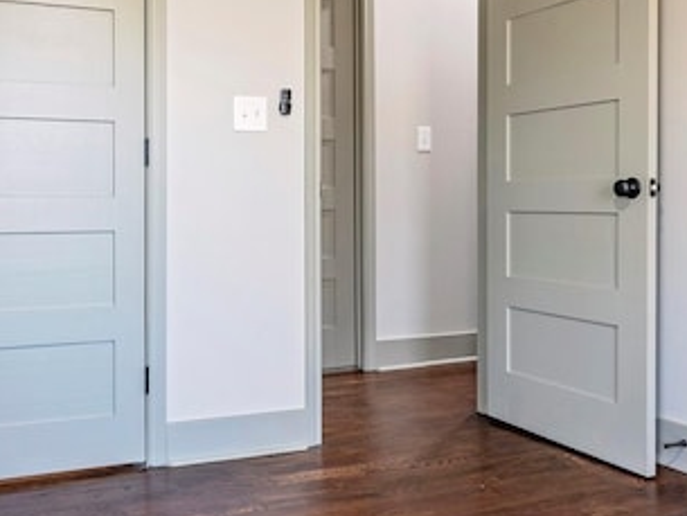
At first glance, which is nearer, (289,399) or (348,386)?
(289,399)

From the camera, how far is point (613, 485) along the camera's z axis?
2572 mm

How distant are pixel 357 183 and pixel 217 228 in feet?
4.97

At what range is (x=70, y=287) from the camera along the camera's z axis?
2.44 meters

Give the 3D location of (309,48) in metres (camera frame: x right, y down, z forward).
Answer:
(-0.12, -0.73, 2.76)

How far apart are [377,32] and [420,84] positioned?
1.17ft

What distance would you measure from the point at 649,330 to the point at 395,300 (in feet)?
5.60

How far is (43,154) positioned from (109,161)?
20 cm

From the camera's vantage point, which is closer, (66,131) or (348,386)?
(66,131)

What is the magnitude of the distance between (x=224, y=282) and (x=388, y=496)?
0.85 m

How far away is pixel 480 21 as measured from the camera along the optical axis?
127 inches

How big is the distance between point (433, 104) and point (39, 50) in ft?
7.72

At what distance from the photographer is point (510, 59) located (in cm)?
307

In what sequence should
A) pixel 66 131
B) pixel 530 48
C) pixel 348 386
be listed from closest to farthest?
pixel 66 131, pixel 530 48, pixel 348 386

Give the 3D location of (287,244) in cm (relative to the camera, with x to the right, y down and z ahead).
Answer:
(-20, -5, 277)

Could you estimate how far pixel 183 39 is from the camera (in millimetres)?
2538

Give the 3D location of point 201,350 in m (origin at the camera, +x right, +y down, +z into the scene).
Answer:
(-0.48, 0.31, 2.65)

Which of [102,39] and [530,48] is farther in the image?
[530,48]

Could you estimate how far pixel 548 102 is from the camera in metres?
2.89

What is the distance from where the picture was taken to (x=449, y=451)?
112 inches

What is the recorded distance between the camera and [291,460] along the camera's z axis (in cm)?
271

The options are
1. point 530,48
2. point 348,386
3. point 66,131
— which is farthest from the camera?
point 348,386

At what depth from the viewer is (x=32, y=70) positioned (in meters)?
2.33
